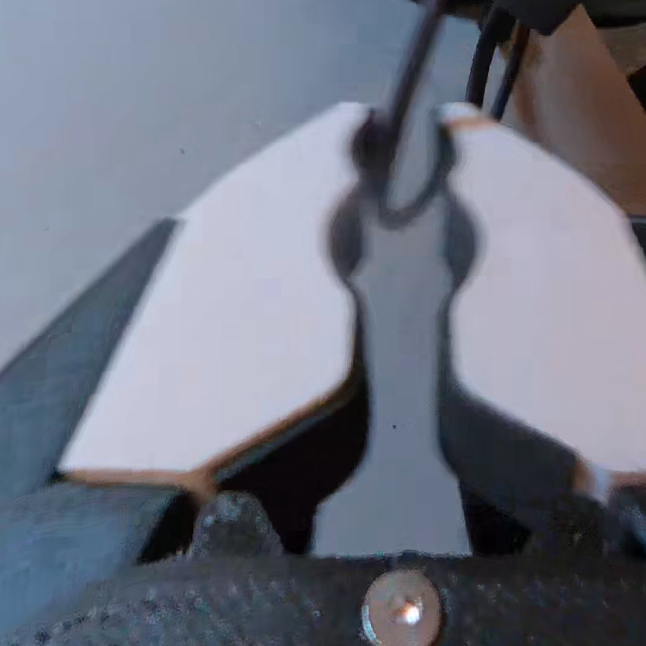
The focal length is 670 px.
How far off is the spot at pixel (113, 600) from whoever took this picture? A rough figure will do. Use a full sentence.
The range from the camera to the spot at pixel (113, 600) is 60 mm.

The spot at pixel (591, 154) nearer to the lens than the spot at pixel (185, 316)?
no

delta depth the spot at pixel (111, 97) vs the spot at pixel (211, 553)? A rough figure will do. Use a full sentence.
Taking the spot at pixel (211, 553) as the reference, the spot at pixel (111, 97) is farther away by 144 mm.

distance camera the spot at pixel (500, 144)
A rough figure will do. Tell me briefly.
The spot at pixel (500, 144) sits 105 mm from the camera.

